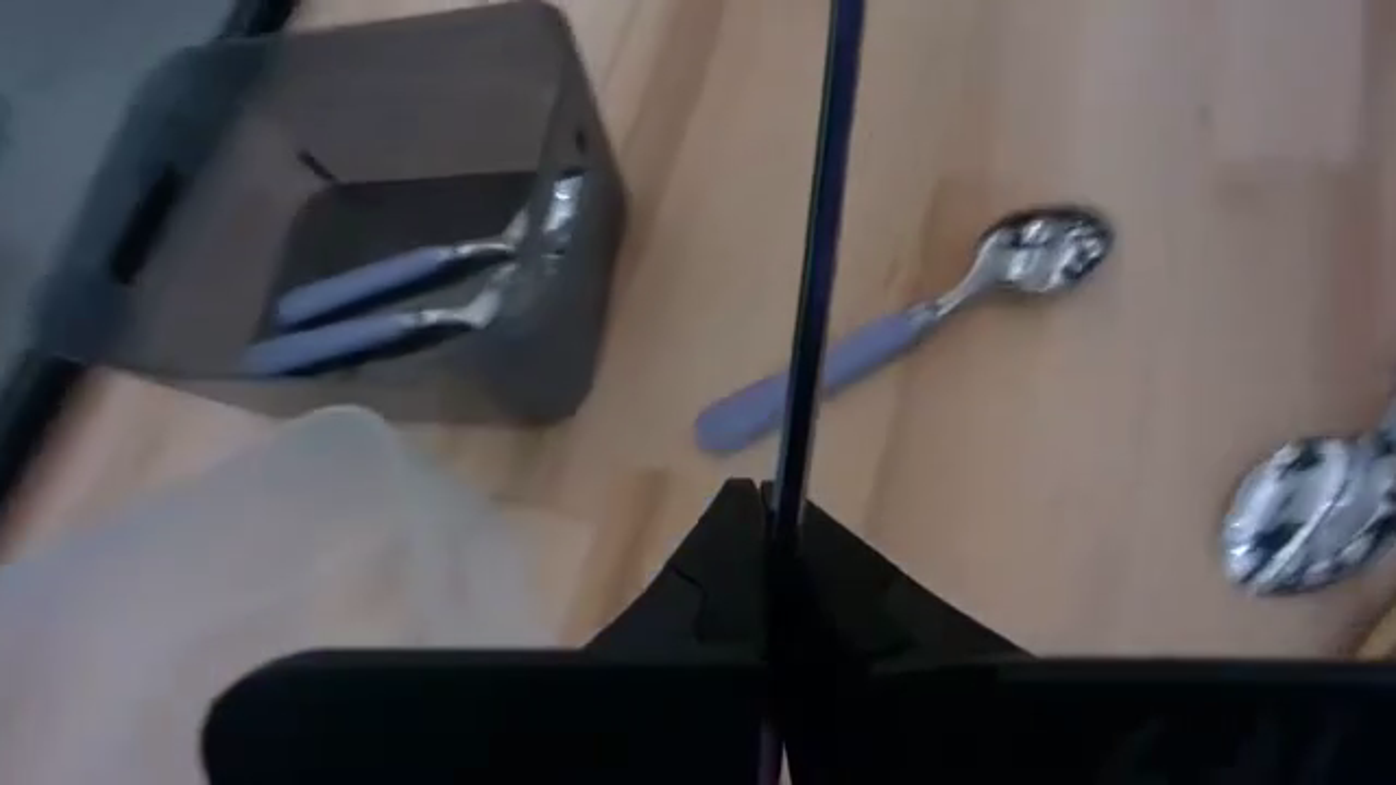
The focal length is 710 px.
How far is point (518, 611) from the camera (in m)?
0.25
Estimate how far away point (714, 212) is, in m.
0.29
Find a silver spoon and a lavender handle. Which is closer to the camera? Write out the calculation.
Silver spoon: at (1312, 515), depth ≈ 20.1 cm
Lavender handle: at (313, 302), depth ≈ 31.6 cm
Comparison: 20.1 < 31.6
Closer to the camera: silver spoon
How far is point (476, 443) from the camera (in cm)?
28.2
